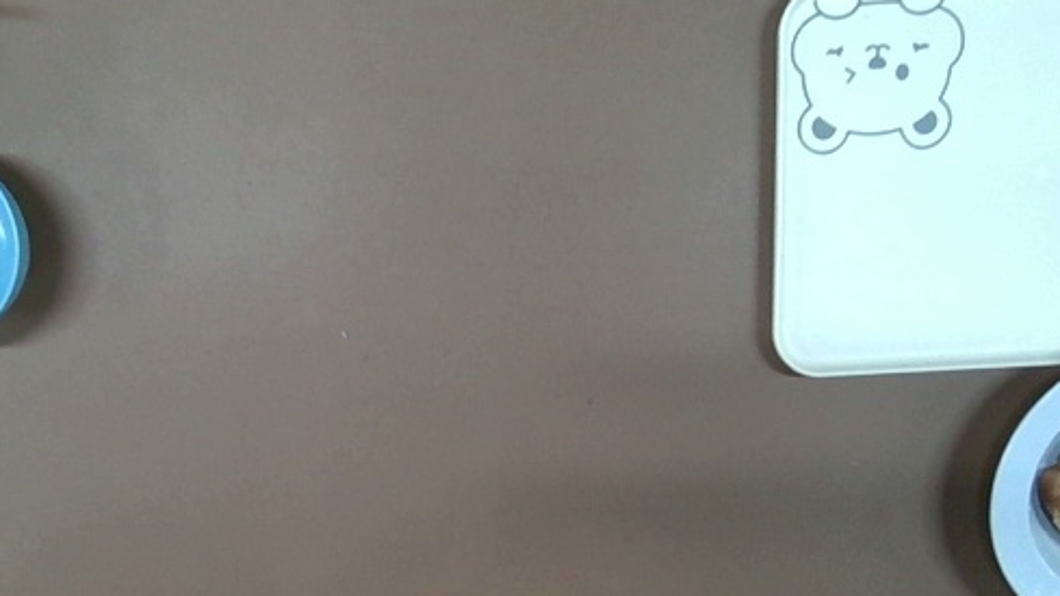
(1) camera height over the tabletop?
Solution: 60.8cm
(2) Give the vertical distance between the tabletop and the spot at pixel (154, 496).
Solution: 0.0cm
